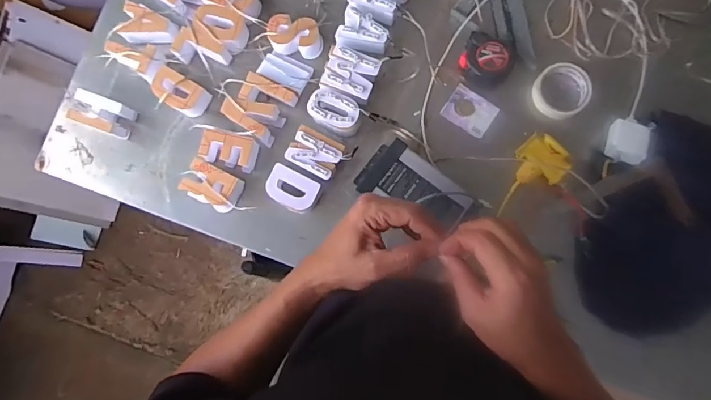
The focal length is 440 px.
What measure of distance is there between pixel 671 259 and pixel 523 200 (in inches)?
9.14

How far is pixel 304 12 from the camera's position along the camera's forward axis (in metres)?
0.817

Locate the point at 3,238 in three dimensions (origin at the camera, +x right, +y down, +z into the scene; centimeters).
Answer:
(-116.1, 12.8, 146.3)

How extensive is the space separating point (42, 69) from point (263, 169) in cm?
110.6

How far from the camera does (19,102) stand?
1372 millimetres

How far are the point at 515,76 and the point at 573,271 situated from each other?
0.347m

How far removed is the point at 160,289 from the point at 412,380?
52.83 inches

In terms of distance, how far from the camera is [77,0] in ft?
4.801

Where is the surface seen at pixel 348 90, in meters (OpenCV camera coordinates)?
(-0.012, -0.180, 0.728)

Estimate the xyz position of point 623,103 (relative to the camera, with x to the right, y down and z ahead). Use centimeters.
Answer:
(45.9, -16.5, 75.8)

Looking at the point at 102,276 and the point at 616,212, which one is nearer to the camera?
the point at 616,212

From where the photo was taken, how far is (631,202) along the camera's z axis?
2.324 feet

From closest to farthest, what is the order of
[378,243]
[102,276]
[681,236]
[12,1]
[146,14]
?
[378,243] < [681,236] < [146,14] < [12,1] < [102,276]

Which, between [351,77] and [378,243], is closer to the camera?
[378,243]

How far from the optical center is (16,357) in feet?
5.256

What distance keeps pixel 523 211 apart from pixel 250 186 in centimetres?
48.0

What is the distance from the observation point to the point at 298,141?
724 mm

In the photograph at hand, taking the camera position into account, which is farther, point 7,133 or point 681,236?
point 7,133

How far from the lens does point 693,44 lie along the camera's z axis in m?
0.748

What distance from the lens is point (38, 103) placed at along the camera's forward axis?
1.420 m

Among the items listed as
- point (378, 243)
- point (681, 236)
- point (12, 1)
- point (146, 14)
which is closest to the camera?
point (378, 243)

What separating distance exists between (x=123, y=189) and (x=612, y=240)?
0.825m

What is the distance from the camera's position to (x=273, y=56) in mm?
770
